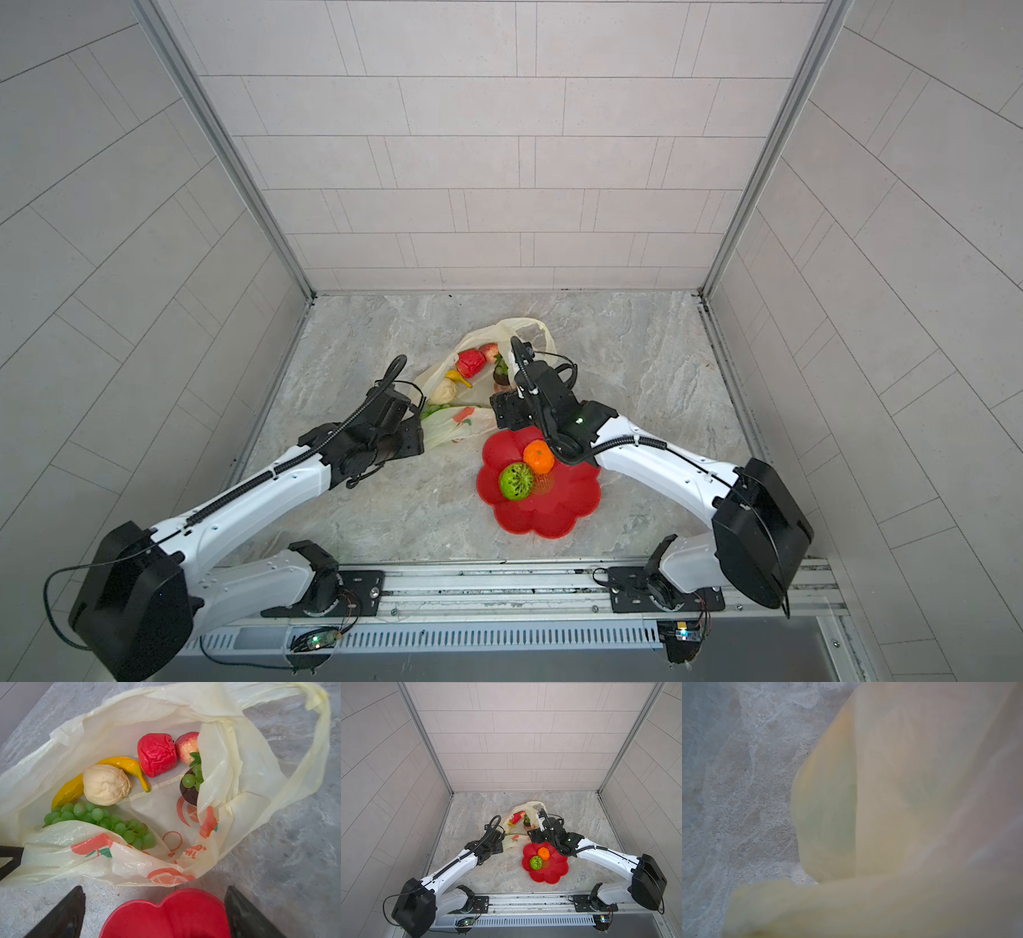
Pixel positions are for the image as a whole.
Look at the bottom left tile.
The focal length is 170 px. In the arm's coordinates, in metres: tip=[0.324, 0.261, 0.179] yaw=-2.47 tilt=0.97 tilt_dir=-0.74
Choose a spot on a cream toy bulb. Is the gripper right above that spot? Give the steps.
Cream toy bulb: pixel (106, 785)
Spot straight below the gripper: (178, 892)
Offset right in the picture ≈ -0.107 m
Offset up in the picture ≈ 0.143 m
Picture right, in the arm's axes = (cos(yaw), sin(yaw)) = (cos(-2.47), sin(-2.47)) = (-0.783, -0.622)
Picture up, in the arm's axes = (-sin(yaw), cos(yaw)) = (0.622, -0.783)
Move = offset right × picture right + offset up × picture up = -0.107 × (-0.783, -0.622) + 0.143 × (0.622, -0.783) = (0.173, -0.045) m
Target = tip + move = (0.324, 0.261) + (0.173, -0.045) = (0.497, 0.216) m
Distance to move = √(0.173² + (-0.045)²) = 0.179 m
Lined up (within 0.02 m)? 0.179 ≥ 0.02, so no
